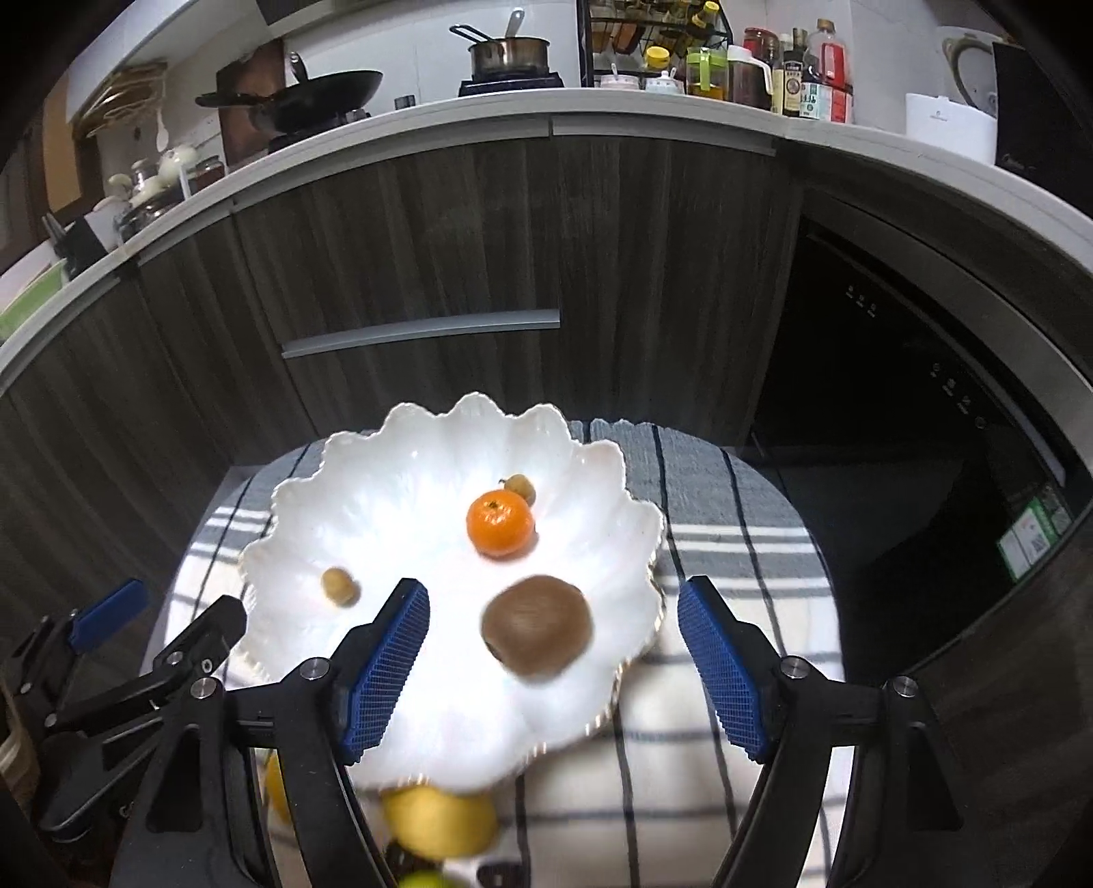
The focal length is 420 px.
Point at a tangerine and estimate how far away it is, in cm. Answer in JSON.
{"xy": [500, 522], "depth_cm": 28.3}
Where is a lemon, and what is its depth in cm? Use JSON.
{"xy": [440, 820], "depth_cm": 14.5}
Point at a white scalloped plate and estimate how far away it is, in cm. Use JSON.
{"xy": [382, 519], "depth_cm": 32.0}
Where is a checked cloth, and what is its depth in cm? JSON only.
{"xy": [738, 587], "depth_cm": 27.7}
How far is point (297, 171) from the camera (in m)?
0.465
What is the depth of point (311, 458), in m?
0.397
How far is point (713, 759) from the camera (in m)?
0.196
